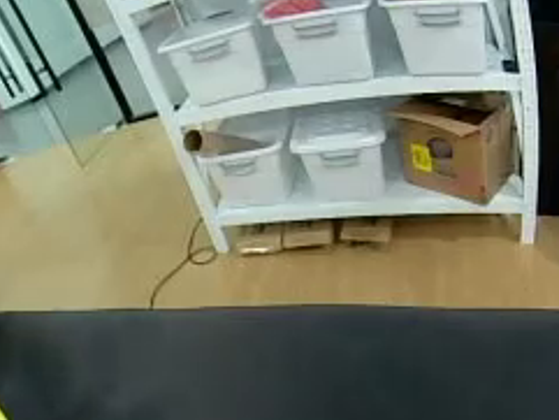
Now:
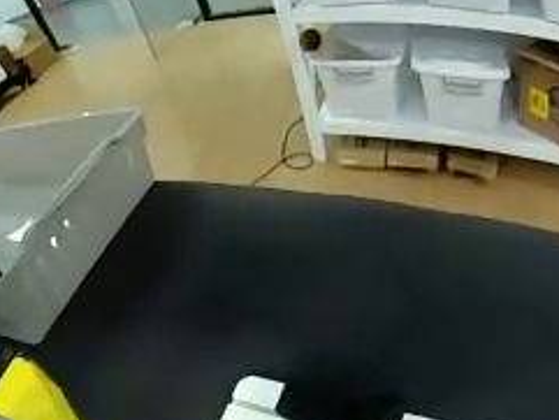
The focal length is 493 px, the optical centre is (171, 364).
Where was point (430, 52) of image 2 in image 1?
[308, 130]
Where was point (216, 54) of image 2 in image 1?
[137, 156]
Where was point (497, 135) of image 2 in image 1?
[384, 198]
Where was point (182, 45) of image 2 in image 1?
[107, 150]
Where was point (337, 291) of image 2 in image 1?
[73, 391]
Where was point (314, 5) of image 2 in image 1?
[194, 106]
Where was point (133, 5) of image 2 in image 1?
[56, 117]
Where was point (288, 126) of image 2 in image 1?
[196, 221]
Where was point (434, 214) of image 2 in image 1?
[165, 314]
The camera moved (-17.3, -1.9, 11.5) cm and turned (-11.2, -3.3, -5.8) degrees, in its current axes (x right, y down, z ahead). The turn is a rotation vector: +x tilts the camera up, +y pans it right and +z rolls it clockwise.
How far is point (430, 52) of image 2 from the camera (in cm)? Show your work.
In image 1: (308, 130)
Lens distortion: too large to triangulate
Depth by eye ≈ 113.4 cm
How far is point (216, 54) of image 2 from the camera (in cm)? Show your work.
In image 1: (137, 156)
Lens distortion: too large to triangulate
Depth by eye ≈ 249.4 cm
